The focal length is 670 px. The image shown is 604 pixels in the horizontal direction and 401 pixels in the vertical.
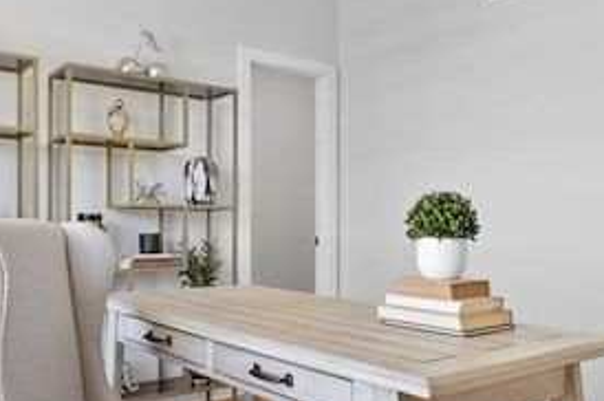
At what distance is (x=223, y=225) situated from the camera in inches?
160

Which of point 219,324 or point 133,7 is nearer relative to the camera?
point 219,324

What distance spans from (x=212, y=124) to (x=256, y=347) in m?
2.76

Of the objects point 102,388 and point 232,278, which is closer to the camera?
point 102,388

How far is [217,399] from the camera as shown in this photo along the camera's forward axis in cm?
387

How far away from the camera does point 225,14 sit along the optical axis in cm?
414

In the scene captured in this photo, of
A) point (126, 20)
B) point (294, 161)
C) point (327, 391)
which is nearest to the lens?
point (327, 391)

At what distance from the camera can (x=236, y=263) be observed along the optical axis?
13.0 ft

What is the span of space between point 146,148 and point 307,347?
2.58 metres

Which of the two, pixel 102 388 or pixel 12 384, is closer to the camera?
pixel 12 384

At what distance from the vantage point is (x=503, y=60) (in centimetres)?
356

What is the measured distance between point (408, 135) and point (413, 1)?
82 centimetres

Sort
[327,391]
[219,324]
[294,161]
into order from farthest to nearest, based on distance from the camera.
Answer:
[294,161] → [219,324] → [327,391]

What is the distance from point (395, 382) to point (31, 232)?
96cm

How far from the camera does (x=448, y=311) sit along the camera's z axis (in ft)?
4.83

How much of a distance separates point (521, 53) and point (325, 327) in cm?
242

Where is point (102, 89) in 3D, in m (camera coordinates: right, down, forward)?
(-1.06, -0.59, 3.64)

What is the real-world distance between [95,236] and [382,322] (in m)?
0.79

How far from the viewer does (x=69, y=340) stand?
1.67 meters

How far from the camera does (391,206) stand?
4.24 metres

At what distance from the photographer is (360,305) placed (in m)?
1.99

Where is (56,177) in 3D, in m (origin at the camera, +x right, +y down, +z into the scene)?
(-1.25, -0.11, 3.46)

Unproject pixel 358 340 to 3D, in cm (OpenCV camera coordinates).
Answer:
(12, 30, 140)
